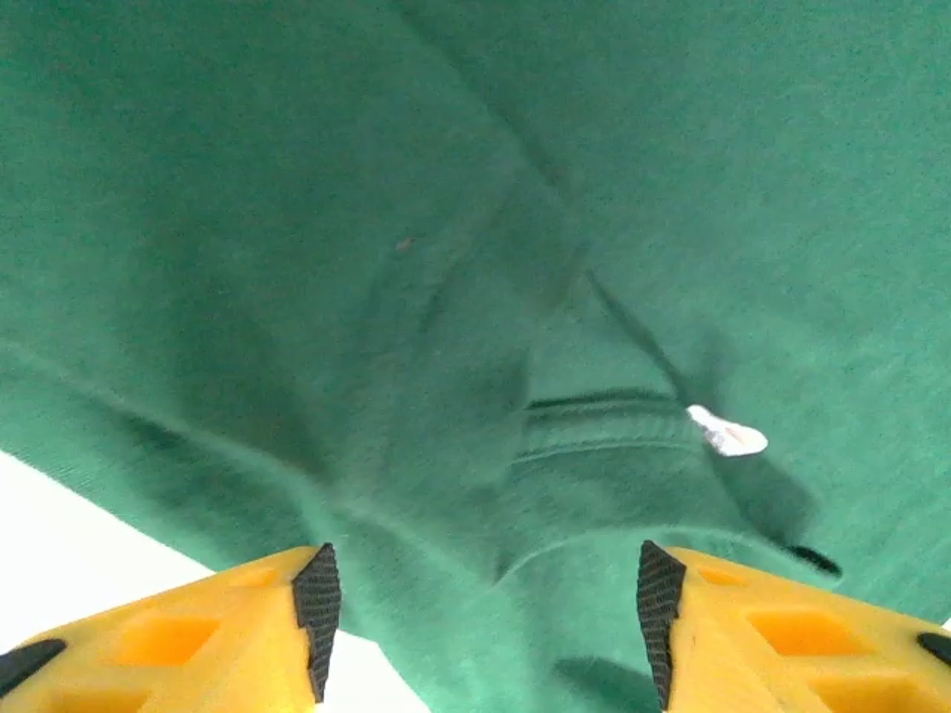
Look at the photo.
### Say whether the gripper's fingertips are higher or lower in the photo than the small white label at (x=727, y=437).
lower

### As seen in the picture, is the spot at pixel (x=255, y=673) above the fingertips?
no

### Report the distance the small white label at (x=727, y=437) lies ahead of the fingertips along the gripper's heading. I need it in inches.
2.5

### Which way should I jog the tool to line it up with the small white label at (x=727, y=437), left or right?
right

